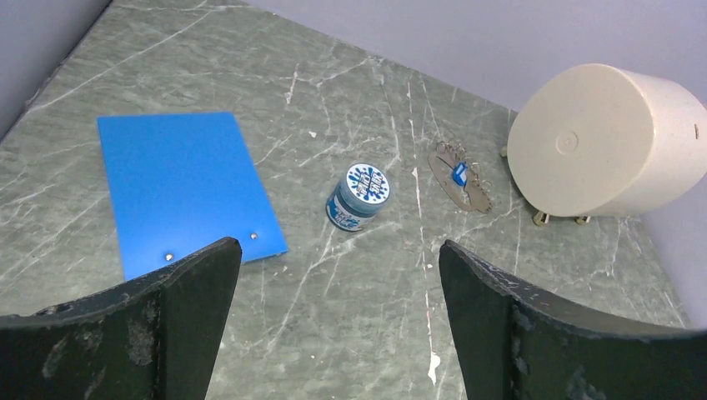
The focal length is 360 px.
Q1. How far away from the viewer does the spot at 343,287 sit in mm?
A1. 436

Q2. From the spot at 568,356, how far is the spot at 582,20 in mm?
A2. 804

Q3. Calculate the distance from the spot at 223,268 to the spot at 343,287. Measure in mm.
A3. 318

Q4. Find the depth of the spot at 629,37. Measure in mm.
A4. 683

Q5. Depth reading at the spot at 568,356 in mm?
A5. 60

Q6. Give me the range from the camera to the spot at 512,31. Measure in mm.
A6. 683

Q7. From where the camera is, is the spot at 223,268 the more distant one compared to the spot at 582,20? (Y/N)
A7. N

